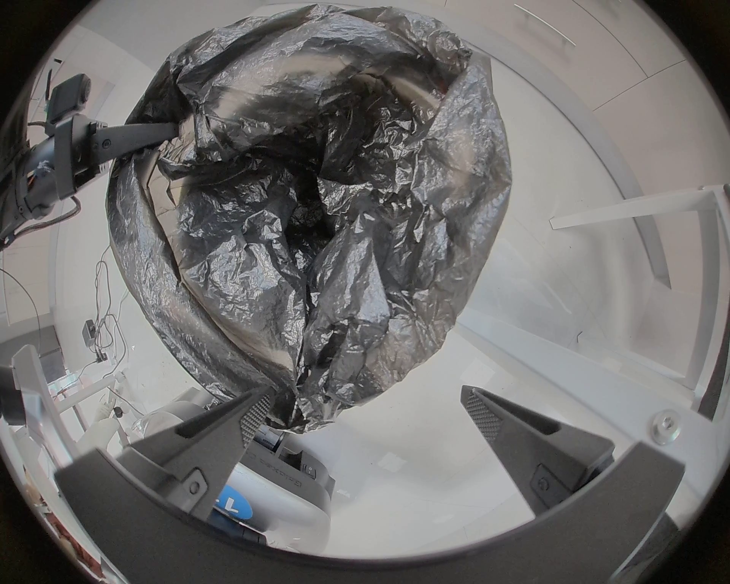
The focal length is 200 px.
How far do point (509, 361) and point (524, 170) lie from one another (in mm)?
443

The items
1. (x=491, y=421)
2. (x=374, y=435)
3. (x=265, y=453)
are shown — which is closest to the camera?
(x=491, y=421)

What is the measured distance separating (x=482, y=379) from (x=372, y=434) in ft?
0.97

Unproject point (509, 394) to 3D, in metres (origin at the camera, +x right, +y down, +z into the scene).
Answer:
(0.371, 0.263, 0.398)

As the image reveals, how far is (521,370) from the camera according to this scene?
0.39m

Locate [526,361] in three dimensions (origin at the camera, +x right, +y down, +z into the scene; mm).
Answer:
(399, 172, 385)

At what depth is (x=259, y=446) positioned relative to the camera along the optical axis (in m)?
0.26

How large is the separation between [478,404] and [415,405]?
0.40 meters

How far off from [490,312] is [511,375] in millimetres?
187

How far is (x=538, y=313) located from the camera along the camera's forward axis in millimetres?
368

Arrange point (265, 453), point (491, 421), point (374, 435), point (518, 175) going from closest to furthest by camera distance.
point (491, 421) → point (265, 453) → point (518, 175) → point (374, 435)

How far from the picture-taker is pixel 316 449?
1.396 feet

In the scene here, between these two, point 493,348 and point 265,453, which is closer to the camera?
point 265,453

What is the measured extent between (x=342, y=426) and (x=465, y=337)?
35.3 centimetres

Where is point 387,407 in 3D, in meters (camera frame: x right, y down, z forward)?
(0.052, 0.263, 0.407)

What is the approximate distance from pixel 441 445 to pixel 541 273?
0.50m

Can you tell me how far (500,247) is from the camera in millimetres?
356

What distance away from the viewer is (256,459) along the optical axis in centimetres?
22.2

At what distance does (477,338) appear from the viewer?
1.254 ft

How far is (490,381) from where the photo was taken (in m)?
0.39

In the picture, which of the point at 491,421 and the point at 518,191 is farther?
the point at 518,191

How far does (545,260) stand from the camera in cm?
35.2
